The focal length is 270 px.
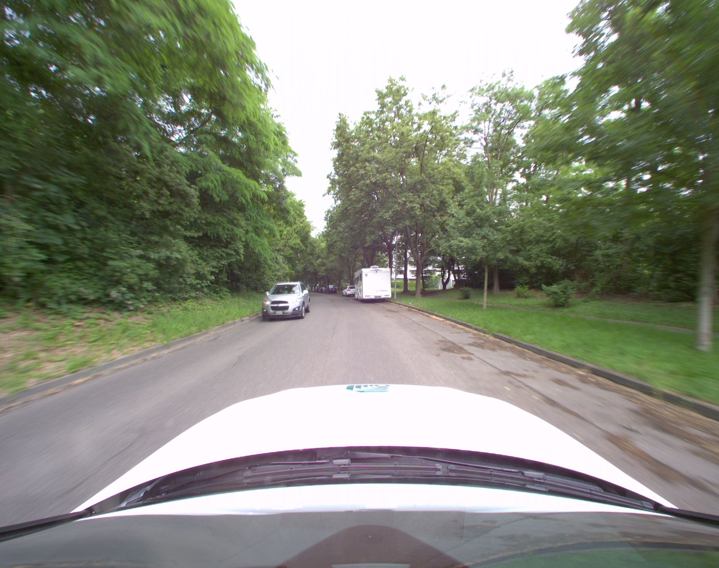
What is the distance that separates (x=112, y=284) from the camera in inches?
301

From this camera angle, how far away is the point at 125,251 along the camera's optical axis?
7719 mm

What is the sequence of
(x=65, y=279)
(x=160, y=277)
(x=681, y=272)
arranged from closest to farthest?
(x=65, y=279), (x=160, y=277), (x=681, y=272)

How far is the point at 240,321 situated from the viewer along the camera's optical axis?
11313 mm

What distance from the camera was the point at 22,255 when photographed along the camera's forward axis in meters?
5.40

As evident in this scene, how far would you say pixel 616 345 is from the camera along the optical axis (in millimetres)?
5065

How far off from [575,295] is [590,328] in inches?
534

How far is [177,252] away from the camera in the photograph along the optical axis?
9.02m

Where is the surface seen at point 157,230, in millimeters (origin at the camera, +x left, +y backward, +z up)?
(7074, -9206, 1750)

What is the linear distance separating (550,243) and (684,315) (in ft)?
30.5

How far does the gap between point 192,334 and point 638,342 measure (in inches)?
421

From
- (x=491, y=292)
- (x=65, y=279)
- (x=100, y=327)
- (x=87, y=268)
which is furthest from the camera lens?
(x=491, y=292)

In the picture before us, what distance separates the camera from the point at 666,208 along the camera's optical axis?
5.23 m

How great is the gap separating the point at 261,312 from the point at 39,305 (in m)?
8.67

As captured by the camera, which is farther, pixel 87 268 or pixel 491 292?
pixel 491 292

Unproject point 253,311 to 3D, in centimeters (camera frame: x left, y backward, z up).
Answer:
(543, -1313, -139)

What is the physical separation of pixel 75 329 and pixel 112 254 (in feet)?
10.8

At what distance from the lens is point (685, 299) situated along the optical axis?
452 inches

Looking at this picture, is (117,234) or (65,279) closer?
(65,279)

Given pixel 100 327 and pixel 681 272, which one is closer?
pixel 100 327

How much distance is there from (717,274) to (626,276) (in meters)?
5.59

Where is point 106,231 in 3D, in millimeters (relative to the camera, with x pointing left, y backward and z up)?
(7370, -7694, 1441)

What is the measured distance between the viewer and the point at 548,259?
18274mm
